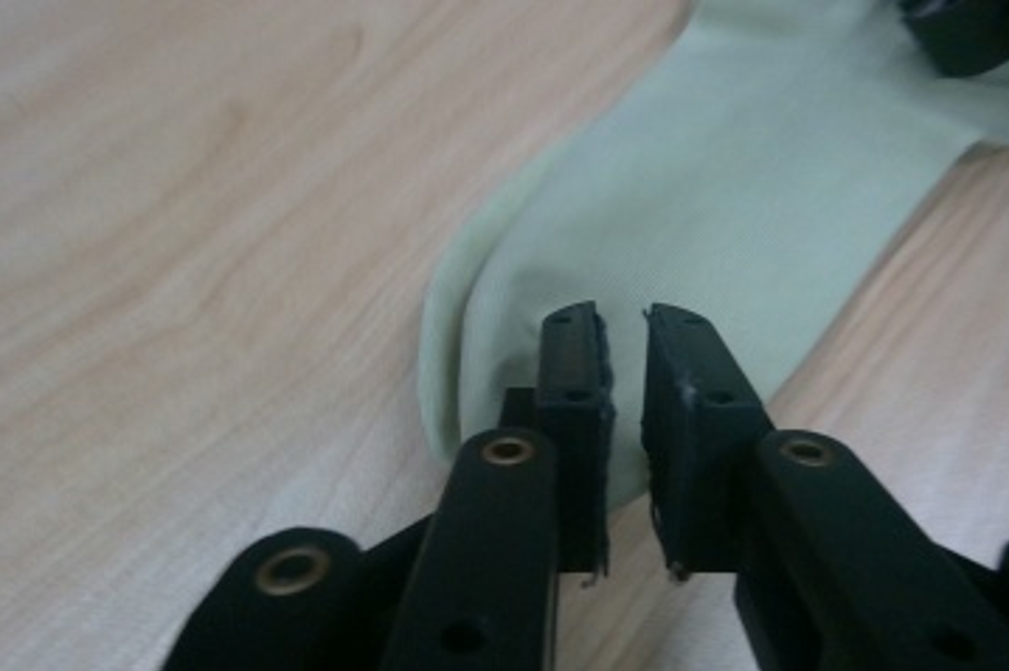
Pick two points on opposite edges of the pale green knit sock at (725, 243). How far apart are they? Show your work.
Actual span ≈ 7.8 cm
Opposite edges: (601, 118), (817, 335)
Apparent span = √((817 − 601)² + (335 − 118)²) = 306 px
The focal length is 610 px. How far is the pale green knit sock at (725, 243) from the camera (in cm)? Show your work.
Depth = focal length × actual span ÷ apparent span = 610 × 7.8 ÷ 306 = 15.5 cm
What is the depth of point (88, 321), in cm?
14.1
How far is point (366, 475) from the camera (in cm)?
12.5
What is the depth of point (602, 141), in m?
0.154
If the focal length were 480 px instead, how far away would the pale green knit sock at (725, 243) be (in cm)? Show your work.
Depth = focal length × actual span ÷ apparent span = 480 × 7.8 ÷ 306 = 12.2 cm
